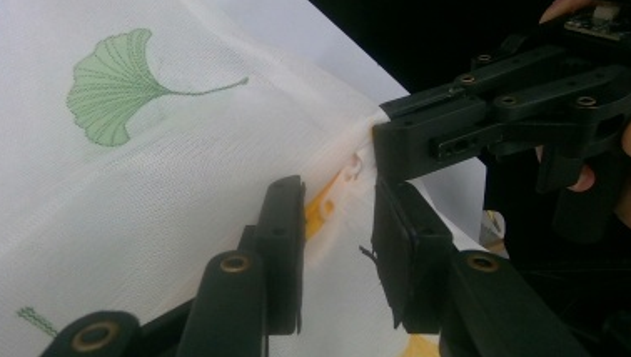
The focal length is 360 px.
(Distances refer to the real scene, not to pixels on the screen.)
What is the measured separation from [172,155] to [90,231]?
4.0cm

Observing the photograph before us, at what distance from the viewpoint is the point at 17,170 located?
11.4 centimetres

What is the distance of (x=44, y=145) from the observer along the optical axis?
0.121 m

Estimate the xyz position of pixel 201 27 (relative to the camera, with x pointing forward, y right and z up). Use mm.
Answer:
(189, -60, 79)

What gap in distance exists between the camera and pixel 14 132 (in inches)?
4.64

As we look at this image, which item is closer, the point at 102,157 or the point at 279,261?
the point at 279,261

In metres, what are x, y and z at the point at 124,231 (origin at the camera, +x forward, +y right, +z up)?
(0.124, -0.067, -0.018)

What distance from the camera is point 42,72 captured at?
0.433 ft

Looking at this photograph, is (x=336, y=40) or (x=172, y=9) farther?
(x=336, y=40)

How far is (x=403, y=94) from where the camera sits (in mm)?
278

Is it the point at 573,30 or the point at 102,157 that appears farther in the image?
the point at 573,30

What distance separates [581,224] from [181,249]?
198mm

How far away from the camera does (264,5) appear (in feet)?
0.750

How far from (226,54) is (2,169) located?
11.0cm

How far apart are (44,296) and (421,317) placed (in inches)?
4.19

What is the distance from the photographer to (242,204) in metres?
0.136

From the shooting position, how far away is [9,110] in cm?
12.0

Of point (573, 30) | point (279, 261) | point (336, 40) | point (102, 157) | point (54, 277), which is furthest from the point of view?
point (336, 40)

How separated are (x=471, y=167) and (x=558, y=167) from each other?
5.17 inches

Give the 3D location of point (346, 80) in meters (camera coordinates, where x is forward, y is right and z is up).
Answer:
(0.243, 0.020, 0.065)

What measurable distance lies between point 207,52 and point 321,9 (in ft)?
0.435

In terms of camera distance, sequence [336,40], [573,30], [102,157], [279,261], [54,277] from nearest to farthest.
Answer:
[279,261] → [54,277] → [102,157] → [573,30] → [336,40]

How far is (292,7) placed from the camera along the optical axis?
0.247m
